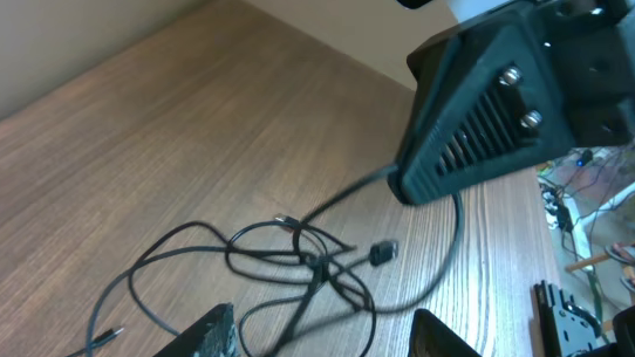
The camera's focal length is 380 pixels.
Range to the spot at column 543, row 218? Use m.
About 0.718 meters
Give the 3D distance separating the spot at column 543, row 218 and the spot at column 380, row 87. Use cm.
About 41.8 centimeters
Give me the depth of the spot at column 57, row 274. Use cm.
About 35.1 centimeters
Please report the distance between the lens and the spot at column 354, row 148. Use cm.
About 64.1 centimeters
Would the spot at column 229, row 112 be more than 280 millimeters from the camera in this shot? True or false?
True
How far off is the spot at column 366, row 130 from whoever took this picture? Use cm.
About 68.8 centimeters
